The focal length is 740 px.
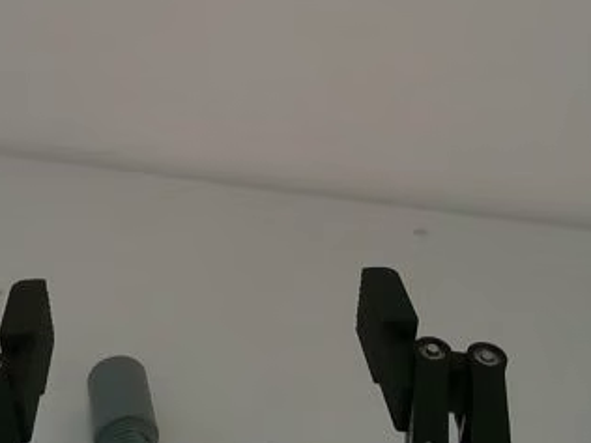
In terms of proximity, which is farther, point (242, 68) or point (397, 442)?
point (242, 68)

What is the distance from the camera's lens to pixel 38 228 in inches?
17.82

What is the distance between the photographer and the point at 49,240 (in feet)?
1.450

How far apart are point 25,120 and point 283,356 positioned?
300 millimetres

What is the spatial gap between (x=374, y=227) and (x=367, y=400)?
159 millimetres

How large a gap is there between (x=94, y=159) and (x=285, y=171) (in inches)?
5.94

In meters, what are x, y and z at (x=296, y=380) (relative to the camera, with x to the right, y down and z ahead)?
(-0.001, 0.078, 0.380)

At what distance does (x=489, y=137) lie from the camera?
1.780ft

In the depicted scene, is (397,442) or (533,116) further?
(533,116)

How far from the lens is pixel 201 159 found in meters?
0.561

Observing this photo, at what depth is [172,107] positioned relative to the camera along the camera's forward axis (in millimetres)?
540

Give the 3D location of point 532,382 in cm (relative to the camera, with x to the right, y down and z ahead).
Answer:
(11.6, 7.9, 40.0)

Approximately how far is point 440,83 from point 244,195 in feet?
0.511

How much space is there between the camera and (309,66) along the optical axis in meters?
0.515

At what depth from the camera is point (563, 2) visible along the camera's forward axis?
0.488m

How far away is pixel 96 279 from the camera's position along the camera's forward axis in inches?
16.40

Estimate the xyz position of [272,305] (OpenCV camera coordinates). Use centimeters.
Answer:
(-1.4, 4.7, 42.5)

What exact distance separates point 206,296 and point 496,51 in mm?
255

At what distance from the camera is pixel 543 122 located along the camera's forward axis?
0.535m

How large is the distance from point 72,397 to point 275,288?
0.460 ft

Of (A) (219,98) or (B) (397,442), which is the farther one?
(A) (219,98)
